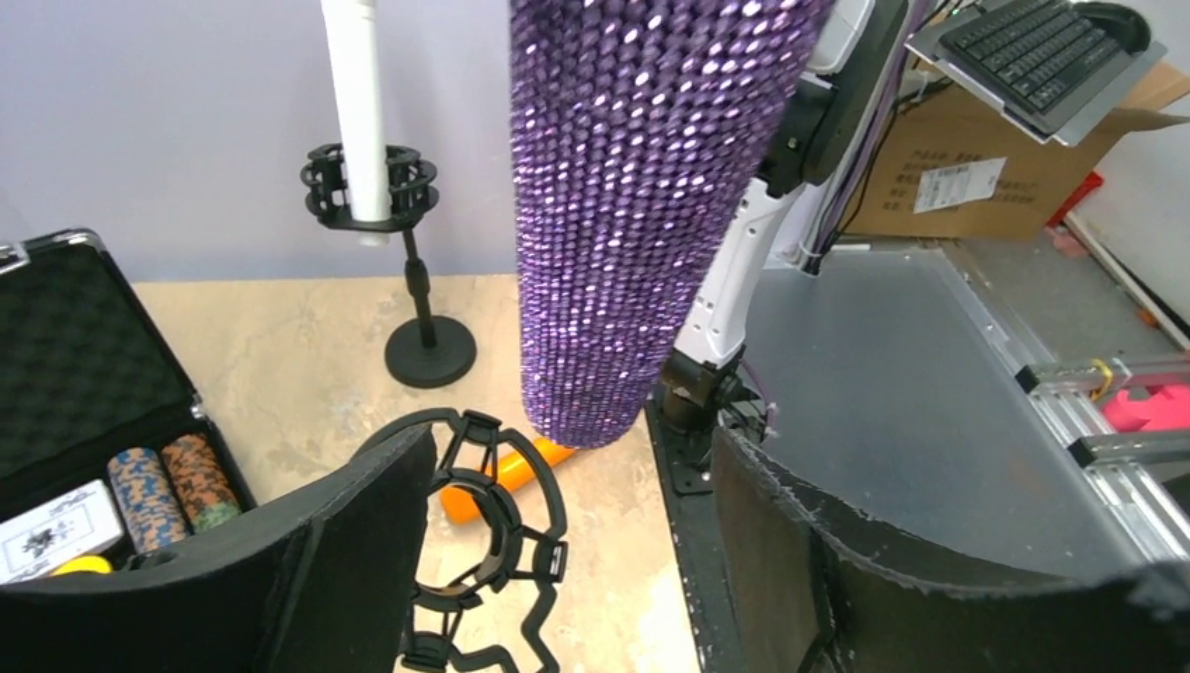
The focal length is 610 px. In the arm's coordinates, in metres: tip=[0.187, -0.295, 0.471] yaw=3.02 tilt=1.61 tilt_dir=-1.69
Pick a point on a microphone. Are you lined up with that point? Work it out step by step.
Microphone: at (654, 80)
Where the gripper would land if lowered vertically: (571, 440)
Offset right in the image ~ 0.008 m
Offset up in the image ~ -0.007 m (measured parallel to the ground, though from here the point appears above the landing spot)
Image right, in the arm's axes = (cos(yaw), sin(yaw)) = (cos(3.02), sin(3.02)) = (-0.993, 0.121)
Image up, in the arm's axes = (-sin(yaw), cos(yaw)) = (-0.121, -0.993)
Move = offset right * image right + offset up * image up = 0.008 * (-0.993, 0.121) + (-0.007) * (-0.121, -0.993) = (-0.007, 0.008) m
Target = tip + move = (0.187, -0.295) + (-0.007, 0.008) = (0.180, -0.287) m
Distance to move = sqrt((-0.007)**2 + 0.008**2) = 0.011 m
Lined up (within 0.02 m)? 0.011 < 0.02, so yes
